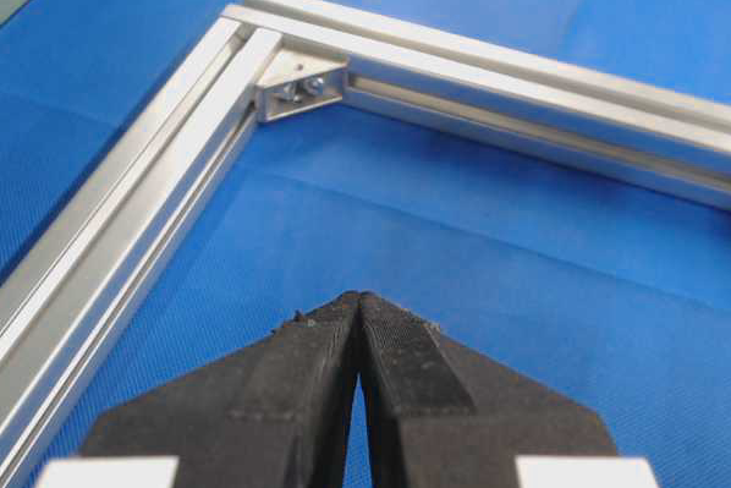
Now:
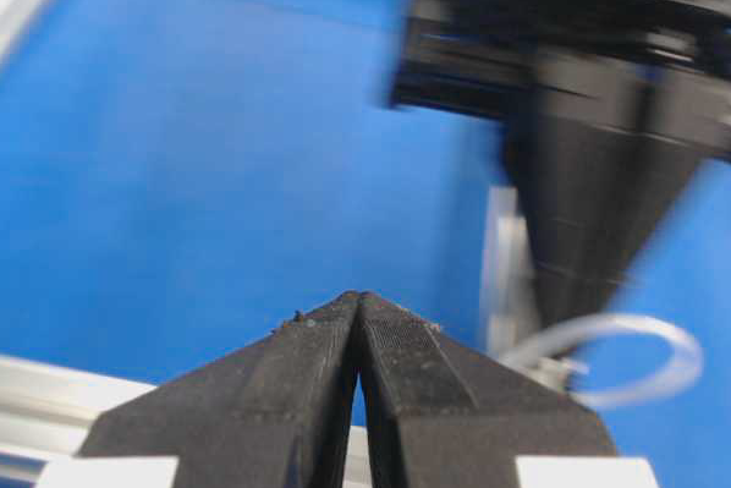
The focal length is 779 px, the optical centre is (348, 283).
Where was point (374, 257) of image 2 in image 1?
out of view
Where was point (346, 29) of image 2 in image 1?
[603, 270]
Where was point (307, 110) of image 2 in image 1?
hidden
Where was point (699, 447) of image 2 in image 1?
out of view
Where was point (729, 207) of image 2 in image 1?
out of view
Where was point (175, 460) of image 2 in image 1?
on the gripper
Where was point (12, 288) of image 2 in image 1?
out of view
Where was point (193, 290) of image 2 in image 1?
out of view
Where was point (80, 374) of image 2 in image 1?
out of view
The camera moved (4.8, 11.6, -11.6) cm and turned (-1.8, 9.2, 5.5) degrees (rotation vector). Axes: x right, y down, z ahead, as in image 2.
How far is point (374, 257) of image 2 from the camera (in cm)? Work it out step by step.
Same point in image 1: out of view, so can't triangulate
Depth by eye ≈ 32.7 cm
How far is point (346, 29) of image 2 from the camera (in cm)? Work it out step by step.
Same point in image 1: (603, 270)
Lens distortion: small
With the camera's turn undone = (603, 270) rotated by (1.8, -9.2, -5.5) degrees = (467, 229)
Shift in y = 229 − 29 = 200 px
Pixels from centre = 229 − 283 = -54 px
Depth = (focal length × move down − pixels from centre × move ahead) / shift = (779 × 11.6 − (-54) × (-11.6)) / 200 = (9036.4 − 626.4) / 200 = 8410 / 200 = 42.0 cm
